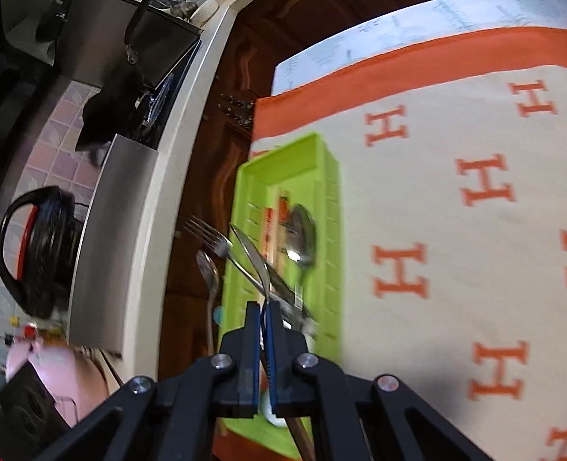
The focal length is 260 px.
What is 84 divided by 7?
12
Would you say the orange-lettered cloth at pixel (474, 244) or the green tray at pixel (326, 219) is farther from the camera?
The green tray.
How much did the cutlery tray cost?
I can't tell its price from a photo.
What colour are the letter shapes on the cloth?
Orange
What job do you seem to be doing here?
Sorting cutlery, it seems
